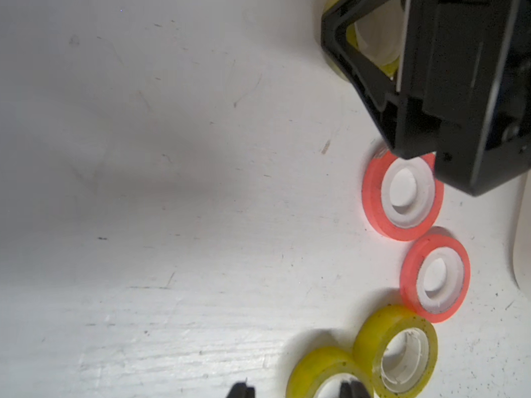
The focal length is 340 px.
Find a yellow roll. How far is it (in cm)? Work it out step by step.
Location: (400, 374)
Edge pixels: (359, 332), (430, 376)
Size in pixels = √((430 - 359)² + (376 - 332)²) = 84 px
Real size ≈ 5.0 cm
Distance = focal length × real size / size in pixels = 340 × 5.0 / 84 = 20.2 cm
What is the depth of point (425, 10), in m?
0.092
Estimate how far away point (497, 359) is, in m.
0.250
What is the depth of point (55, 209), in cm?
13.3
